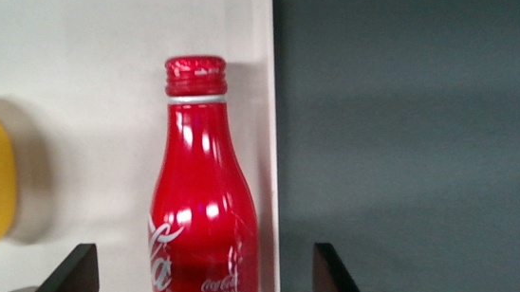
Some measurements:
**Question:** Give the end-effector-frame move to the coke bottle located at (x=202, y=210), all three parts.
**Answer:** Right by 0 millimeters / up by 15 millimeters / forward by 7 millimeters.

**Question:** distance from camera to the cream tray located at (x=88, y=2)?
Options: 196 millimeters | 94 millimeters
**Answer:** 196 millimeters

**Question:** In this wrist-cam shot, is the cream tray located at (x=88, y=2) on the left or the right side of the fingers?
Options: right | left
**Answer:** left

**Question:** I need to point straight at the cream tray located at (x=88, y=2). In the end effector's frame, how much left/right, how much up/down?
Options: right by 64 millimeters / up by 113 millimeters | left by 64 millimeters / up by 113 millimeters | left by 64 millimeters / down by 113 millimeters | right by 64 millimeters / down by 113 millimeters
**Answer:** left by 64 millimeters / up by 113 millimeters

